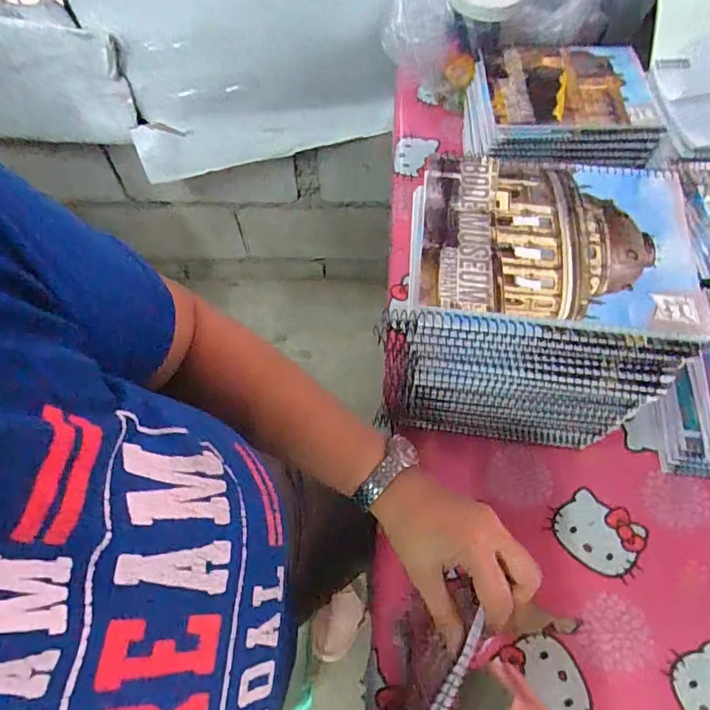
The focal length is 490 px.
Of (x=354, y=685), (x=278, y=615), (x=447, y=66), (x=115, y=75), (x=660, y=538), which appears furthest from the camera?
(x=354, y=685)

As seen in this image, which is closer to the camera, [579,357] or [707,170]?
[579,357]

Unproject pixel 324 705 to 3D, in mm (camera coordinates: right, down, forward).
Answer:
(-65, 745, 1033)

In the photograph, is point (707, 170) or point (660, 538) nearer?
point (660, 538)

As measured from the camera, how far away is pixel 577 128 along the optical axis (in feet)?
1.879

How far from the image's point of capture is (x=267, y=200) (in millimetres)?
1164

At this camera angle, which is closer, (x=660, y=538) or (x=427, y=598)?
(x=427, y=598)

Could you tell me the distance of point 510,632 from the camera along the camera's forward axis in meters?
0.447

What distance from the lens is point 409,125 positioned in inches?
30.40

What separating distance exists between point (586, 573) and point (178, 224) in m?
1.107

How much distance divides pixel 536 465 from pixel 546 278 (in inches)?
9.51

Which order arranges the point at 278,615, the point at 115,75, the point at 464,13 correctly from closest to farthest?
the point at 278,615 < the point at 464,13 < the point at 115,75

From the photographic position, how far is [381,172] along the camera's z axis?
1094 millimetres

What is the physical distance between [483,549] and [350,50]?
98.3cm

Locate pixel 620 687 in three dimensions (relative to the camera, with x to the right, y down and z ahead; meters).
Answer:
(0.235, 0.294, 0.428)

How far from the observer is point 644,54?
641 mm

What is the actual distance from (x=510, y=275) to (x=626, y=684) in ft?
1.252

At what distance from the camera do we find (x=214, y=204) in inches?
45.28

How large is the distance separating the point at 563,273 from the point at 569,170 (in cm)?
10.6

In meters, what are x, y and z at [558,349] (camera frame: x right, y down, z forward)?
(0.147, -0.004, 0.350)

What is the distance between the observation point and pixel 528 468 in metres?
0.507

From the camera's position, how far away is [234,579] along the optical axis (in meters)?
0.219

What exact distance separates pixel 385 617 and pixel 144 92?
0.916m
